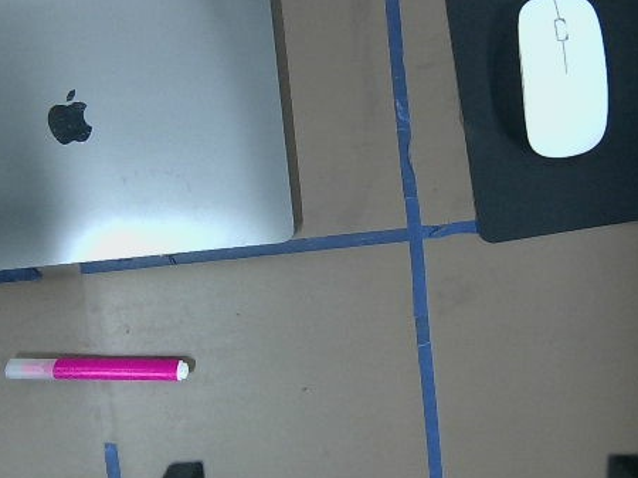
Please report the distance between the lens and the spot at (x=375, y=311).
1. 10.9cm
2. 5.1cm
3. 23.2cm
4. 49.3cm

4

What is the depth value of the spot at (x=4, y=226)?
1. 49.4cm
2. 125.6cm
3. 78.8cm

1

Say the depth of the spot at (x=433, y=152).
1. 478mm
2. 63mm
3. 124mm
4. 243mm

1

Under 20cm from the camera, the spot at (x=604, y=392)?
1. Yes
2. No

2

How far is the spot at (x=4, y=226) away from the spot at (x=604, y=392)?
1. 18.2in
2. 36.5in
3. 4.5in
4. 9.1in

1

